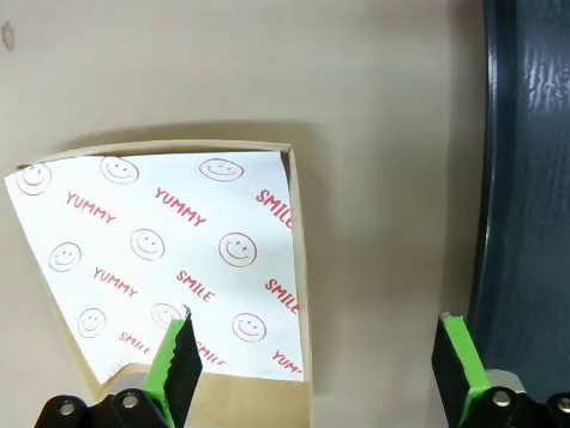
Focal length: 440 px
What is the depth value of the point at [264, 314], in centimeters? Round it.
20

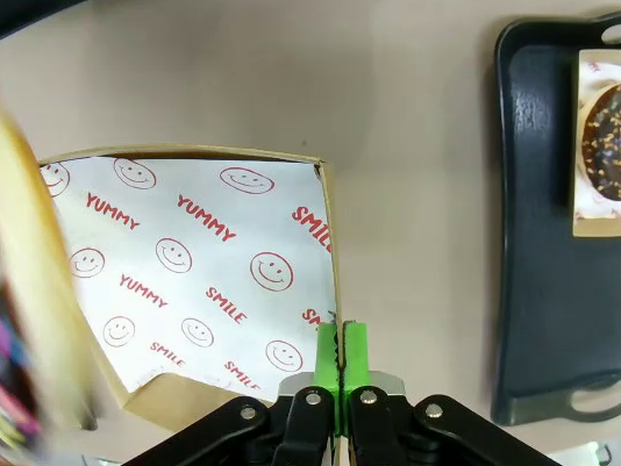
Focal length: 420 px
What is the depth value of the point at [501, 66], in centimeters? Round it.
26

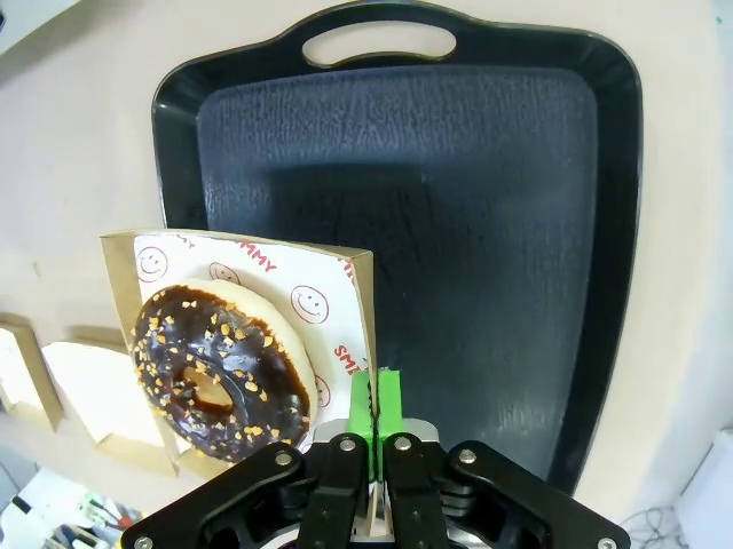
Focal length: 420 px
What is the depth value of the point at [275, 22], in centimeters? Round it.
21

